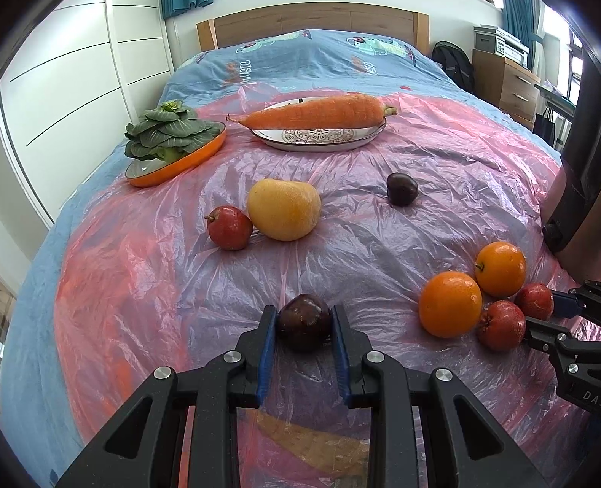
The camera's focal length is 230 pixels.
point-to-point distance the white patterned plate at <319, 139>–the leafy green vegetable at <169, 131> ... 197 mm
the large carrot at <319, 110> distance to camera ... 259 mm
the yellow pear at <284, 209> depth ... 151 mm
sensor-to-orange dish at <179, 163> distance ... 245 mm
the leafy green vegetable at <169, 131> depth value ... 248 mm
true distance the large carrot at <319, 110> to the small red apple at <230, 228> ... 202 mm
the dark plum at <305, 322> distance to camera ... 103 mm
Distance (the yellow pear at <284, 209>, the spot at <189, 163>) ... 180 mm
